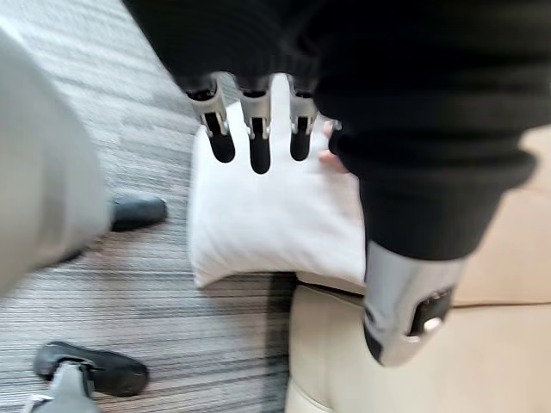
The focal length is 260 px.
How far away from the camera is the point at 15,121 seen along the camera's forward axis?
5.33 inches

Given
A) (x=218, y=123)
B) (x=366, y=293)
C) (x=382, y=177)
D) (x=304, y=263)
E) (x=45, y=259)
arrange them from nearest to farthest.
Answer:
1. (x=382, y=177)
2. (x=366, y=293)
3. (x=218, y=123)
4. (x=45, y=259)
5. (x=304, y=263)

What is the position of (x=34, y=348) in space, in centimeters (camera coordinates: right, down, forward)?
(-40.5, 22.2, 41.7)

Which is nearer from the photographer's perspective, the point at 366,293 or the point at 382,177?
the point at 382,177

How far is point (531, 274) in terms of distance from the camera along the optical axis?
0.424 meters

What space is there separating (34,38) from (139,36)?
0.186m

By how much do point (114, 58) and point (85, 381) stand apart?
60.0cm

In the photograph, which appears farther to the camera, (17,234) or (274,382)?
(274,382)

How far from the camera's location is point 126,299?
488 mm

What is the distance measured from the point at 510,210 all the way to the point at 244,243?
0.419m

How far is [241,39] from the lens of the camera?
65mm

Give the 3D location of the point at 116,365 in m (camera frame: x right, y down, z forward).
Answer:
(-0.291, 0.268, 0.453)

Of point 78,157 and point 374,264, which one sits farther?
point 78,157

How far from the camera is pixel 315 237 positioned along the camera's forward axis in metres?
0.320

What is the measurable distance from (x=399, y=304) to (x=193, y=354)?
0.567 meters

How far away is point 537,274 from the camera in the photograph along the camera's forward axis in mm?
435

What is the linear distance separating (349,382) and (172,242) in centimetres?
40.9

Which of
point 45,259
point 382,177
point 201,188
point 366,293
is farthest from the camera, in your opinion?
point 201,188

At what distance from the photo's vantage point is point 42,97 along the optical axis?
0.159m

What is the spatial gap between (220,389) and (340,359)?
0.299 metres

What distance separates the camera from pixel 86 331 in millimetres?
454

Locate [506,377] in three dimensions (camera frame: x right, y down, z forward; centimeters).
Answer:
(30.7, 22.5, 34.7)

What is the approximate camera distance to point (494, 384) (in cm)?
33.3
